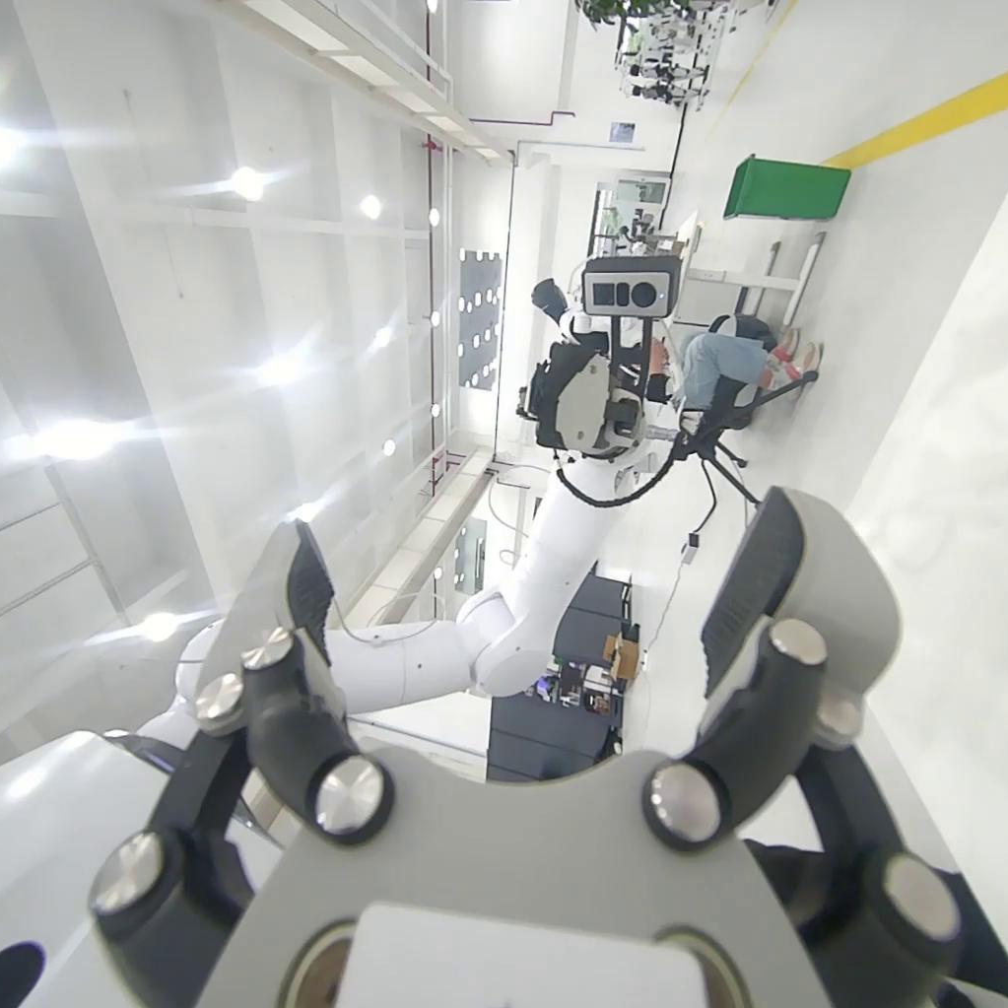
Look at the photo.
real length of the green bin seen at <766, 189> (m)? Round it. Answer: roughly 0.5 m
